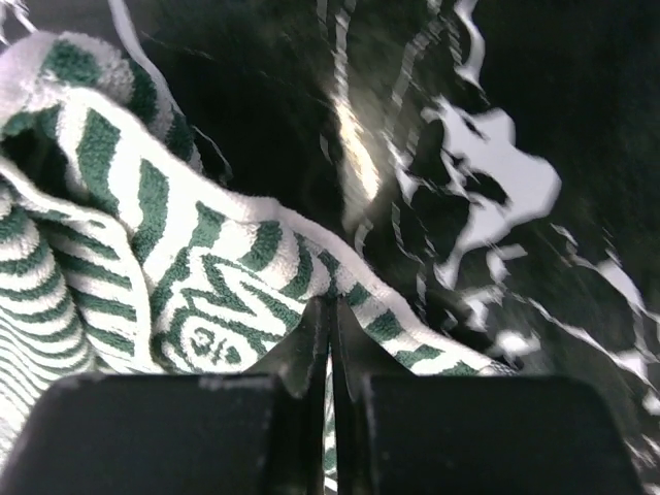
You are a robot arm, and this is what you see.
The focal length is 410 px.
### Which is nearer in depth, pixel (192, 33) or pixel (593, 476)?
Pixel (593, 476)

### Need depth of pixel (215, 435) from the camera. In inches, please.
Around 1.2 inches

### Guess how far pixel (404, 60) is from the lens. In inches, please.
Around 3.9 inches

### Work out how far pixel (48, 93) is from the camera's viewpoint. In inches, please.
Around 3.9 inches

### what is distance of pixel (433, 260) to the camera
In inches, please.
Around 5.1 inches

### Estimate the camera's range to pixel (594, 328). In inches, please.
Around 4.8 inches

